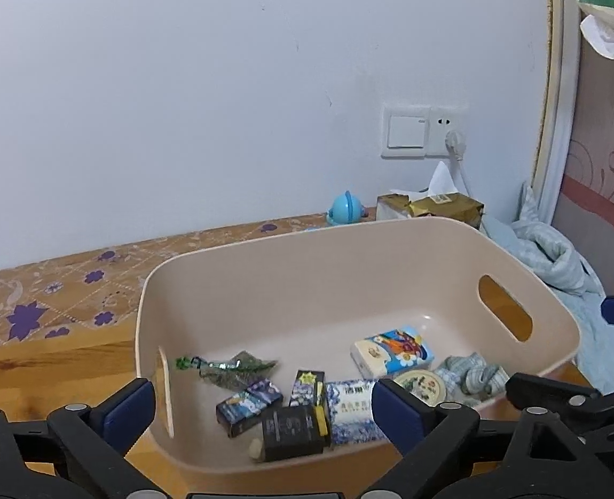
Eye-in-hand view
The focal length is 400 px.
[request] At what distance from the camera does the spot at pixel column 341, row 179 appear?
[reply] 0.64 m.
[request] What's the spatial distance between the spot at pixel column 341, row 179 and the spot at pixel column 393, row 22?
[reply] 0.28 m.
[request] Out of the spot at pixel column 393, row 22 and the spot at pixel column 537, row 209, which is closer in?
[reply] The spot at pixel column 393, row 22.
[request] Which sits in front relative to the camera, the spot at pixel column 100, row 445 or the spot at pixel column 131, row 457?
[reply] The spot at pixel column 100, row 445.
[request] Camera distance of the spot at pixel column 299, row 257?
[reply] 0.35 m.
